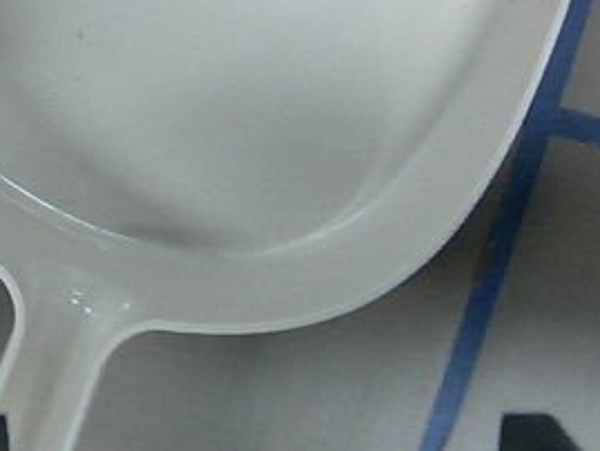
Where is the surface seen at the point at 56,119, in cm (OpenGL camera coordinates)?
(-8.4, 3.7, -35.6)

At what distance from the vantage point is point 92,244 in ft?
1.173

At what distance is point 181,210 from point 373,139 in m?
0.072

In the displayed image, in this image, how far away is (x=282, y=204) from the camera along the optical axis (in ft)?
1.223

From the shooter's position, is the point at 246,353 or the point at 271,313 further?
the point at 246,353

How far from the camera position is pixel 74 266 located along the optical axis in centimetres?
33.6

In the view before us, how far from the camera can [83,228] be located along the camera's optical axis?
0.362m

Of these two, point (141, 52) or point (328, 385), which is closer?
point (141, 52)

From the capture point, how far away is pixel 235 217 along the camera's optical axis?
37.2 centimetres

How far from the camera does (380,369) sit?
391mm

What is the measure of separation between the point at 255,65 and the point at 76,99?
0.063 meters

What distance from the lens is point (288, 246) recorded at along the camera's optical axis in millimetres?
376

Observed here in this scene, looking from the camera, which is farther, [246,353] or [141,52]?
[246,353]

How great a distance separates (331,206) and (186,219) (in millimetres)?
52

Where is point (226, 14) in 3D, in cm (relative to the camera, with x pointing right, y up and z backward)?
(-2.5, 7.3, -35.8)

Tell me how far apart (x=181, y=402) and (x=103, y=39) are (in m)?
0.135

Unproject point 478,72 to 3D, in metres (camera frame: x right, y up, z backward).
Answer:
(0.060, 0.052, -0.364)

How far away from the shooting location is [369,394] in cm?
39.2

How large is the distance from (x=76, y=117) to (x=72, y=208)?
3.2 centimetres

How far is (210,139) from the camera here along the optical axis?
1.198 feet

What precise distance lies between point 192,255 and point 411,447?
0.109 metres
